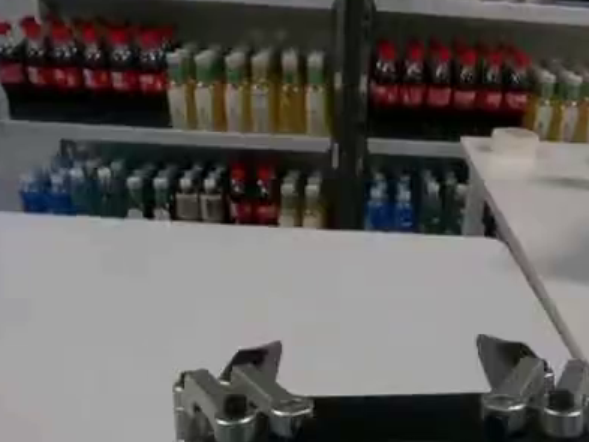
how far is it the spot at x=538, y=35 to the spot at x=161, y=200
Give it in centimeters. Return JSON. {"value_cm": 124}
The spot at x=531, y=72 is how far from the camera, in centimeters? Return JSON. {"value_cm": 128}
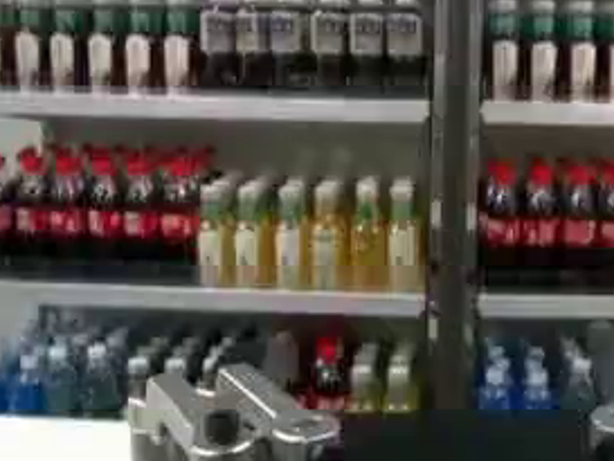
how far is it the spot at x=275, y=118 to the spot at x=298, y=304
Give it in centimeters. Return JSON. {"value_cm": 35}
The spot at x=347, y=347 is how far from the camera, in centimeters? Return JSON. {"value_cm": 154}
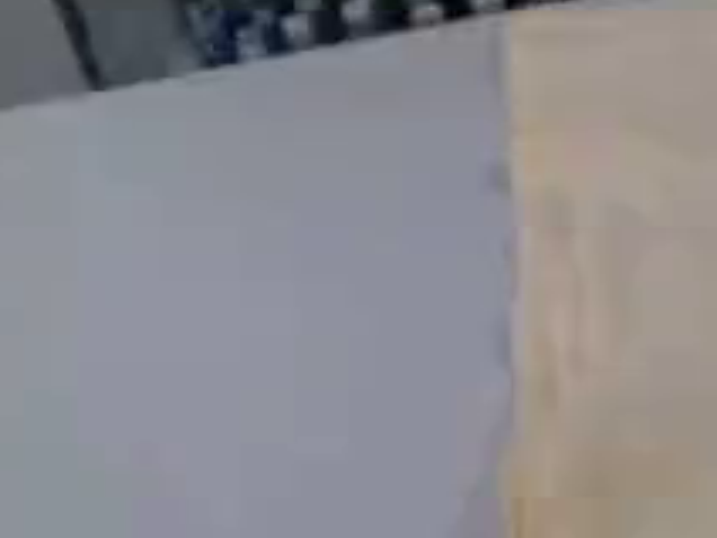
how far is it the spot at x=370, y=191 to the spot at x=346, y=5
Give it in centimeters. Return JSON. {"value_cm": 98}
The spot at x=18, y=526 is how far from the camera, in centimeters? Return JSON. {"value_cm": 32}
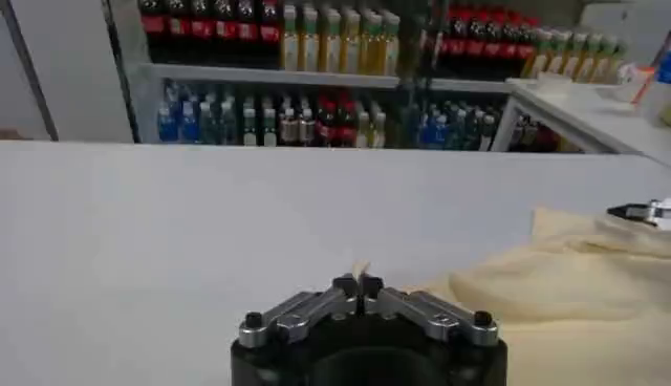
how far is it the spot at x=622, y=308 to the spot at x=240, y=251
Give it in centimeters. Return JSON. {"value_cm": 38}
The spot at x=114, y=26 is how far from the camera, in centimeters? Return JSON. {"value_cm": 97}
